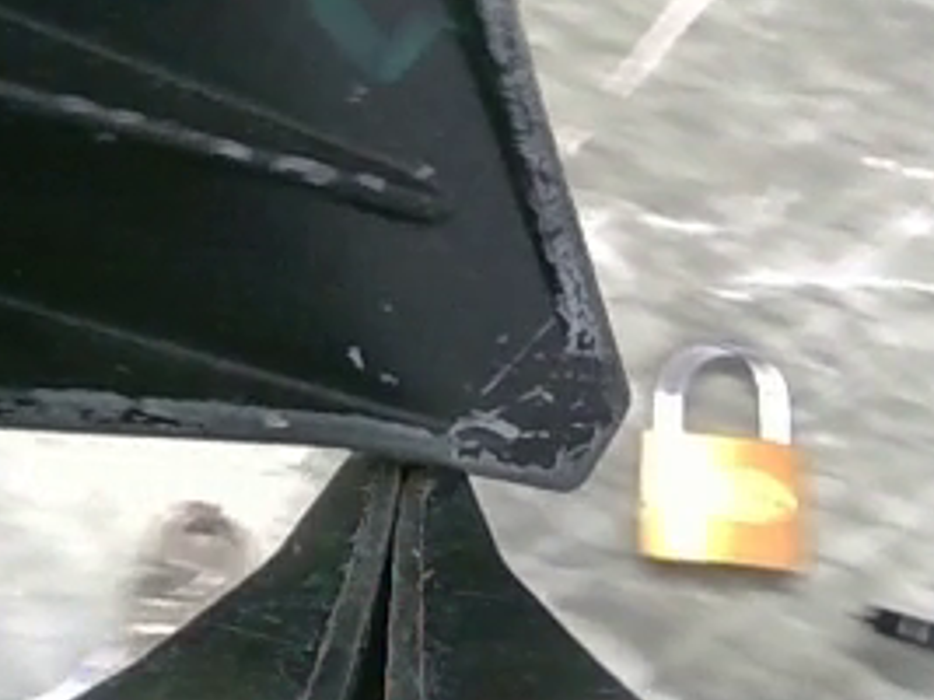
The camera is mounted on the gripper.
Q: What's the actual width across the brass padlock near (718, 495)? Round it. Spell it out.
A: four centimetres
